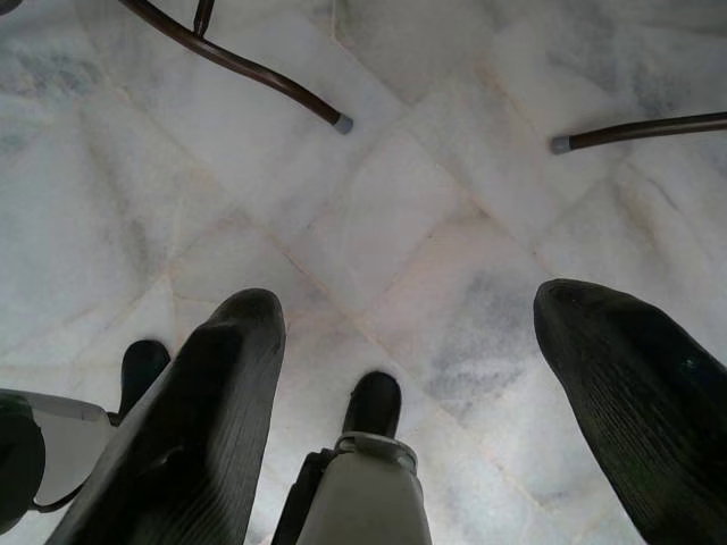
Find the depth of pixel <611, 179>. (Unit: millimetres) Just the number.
682
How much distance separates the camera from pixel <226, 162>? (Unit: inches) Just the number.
27.5
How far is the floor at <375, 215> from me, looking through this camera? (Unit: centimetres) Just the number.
68.4
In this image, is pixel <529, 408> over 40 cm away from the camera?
Yes.
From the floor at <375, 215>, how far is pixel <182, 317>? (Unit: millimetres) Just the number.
320
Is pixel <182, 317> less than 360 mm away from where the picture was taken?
No.
